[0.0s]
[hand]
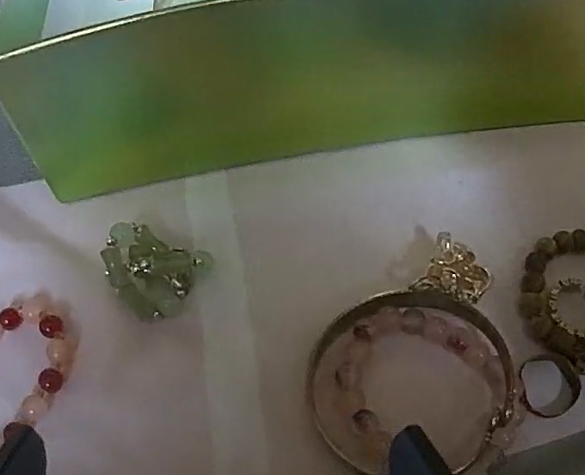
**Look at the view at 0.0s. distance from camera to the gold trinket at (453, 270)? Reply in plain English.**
The camera is 15.9 centimetres from the gold trinket at (453, 270).

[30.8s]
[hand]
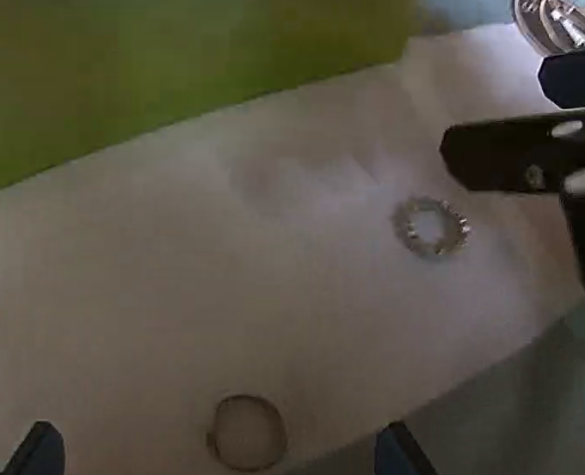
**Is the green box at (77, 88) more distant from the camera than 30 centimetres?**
no

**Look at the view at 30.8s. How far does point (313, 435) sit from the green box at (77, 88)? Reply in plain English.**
Straight line: 12.0 centimetres.

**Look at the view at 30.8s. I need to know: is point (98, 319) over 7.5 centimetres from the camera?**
yes

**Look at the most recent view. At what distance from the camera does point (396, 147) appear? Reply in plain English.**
Estimated at 18.6 centimetres.

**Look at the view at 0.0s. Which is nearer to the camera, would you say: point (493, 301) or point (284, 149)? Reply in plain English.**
point (493, 301)

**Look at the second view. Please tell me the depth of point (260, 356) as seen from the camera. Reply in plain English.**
Estimated at 14.0 centimetres.

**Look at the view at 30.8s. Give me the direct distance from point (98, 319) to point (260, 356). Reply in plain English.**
That's roughly 4.6 centimetres.

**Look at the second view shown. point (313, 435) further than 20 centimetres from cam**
no

